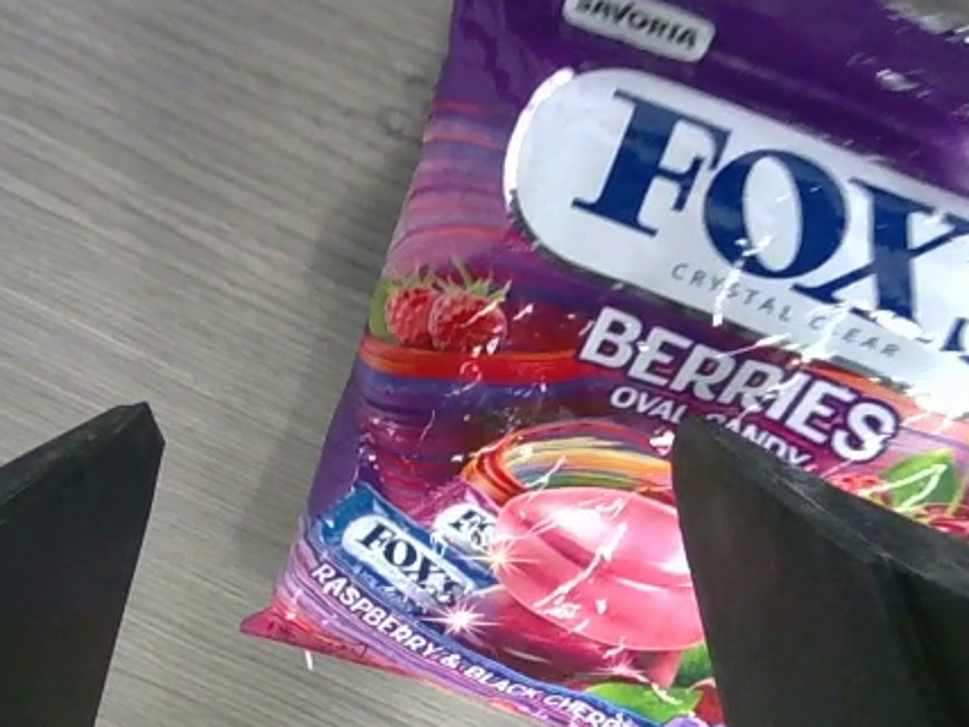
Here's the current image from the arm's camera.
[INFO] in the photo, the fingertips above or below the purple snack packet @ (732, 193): below
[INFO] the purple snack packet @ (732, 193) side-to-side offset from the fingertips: right 5.0 centimeters
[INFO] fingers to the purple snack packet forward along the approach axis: 2.1 centimeters
